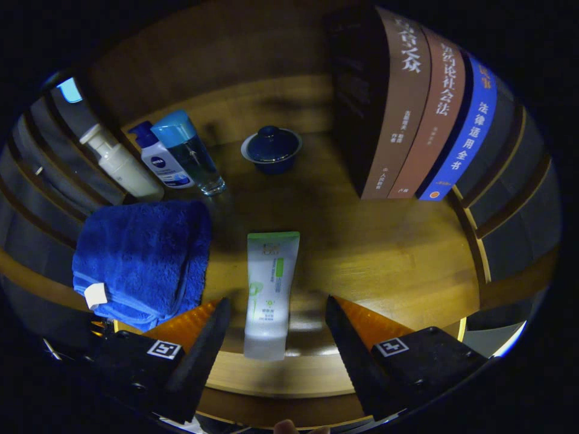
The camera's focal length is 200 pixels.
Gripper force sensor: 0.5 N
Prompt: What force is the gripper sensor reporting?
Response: 0.5 N

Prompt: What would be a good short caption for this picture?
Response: Gripper facing toiletries, a towel and books

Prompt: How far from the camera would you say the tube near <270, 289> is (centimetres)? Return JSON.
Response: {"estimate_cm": 17.8}

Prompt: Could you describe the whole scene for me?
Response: A fisheye view shows a wooden surface with a gripper's two dark and orange fingers reaching in from the bottom. A white and green tube lies between the fingers, with a folded blue fabric item to the left and a few bottles behind it. A small dark blue lidded pot sits near the back, and three thick books stand on the right.

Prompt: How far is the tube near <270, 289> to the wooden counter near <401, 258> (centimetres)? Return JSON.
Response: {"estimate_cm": 14.3}

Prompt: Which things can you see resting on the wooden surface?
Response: Tube, blue towel, bottles, lidded pot, three books

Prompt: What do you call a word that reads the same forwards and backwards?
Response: A palindrome

